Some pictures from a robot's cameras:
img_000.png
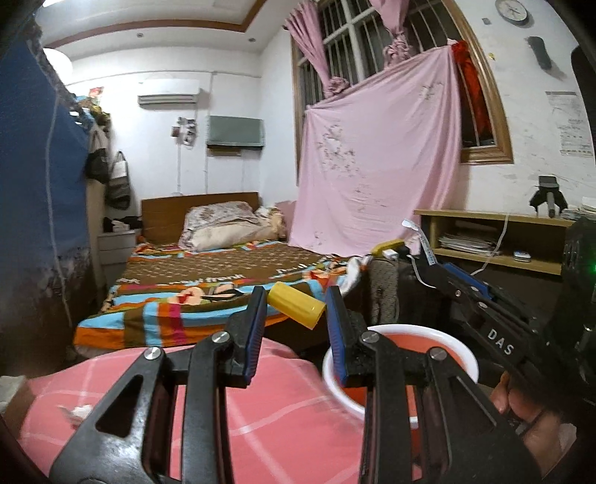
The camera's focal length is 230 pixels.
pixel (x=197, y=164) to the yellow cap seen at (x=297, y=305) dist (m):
2.71
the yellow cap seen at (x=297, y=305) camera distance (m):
0.11
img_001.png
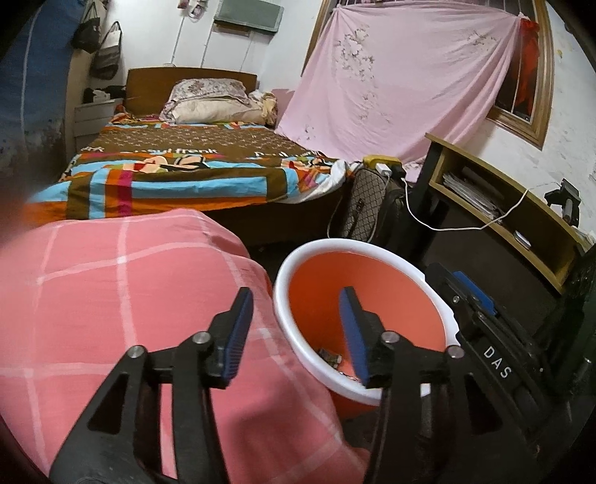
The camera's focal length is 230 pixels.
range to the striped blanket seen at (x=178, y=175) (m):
0.55
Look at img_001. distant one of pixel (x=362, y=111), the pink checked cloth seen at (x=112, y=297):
pixel (x=362, y=111)
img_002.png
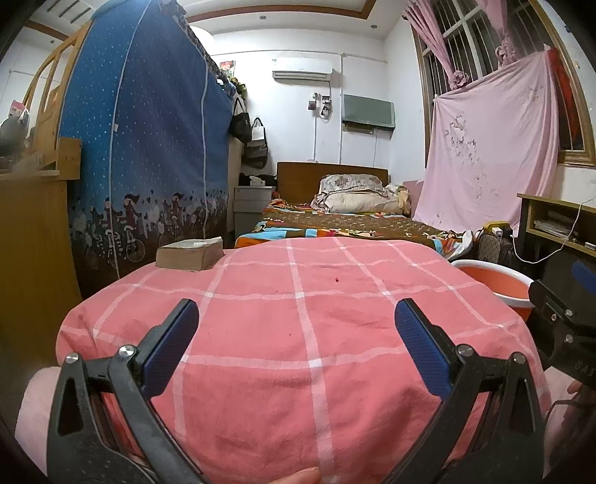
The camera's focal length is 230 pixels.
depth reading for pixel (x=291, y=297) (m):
0.25
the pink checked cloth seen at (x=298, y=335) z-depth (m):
0.19
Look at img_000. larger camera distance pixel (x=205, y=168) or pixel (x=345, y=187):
pixel (x=205, y=168)
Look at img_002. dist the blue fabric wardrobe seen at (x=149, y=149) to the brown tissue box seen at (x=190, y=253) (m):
0.73
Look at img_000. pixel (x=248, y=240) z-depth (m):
2.11
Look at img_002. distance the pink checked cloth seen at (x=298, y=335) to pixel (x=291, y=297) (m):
0.07
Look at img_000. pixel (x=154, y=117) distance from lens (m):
2.06
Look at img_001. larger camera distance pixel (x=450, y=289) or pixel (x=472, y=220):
pixel (x=472, y=220)
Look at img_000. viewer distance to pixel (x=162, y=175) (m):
2.22
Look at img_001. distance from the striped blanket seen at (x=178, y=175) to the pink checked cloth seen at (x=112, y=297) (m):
0.49
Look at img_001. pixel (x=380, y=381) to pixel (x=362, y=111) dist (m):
1.38
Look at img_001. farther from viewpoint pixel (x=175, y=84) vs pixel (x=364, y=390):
pixel (x=175, y=84)
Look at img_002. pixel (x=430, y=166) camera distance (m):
1.76
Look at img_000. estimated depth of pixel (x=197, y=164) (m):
2.41
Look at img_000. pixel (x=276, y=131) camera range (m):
2.37
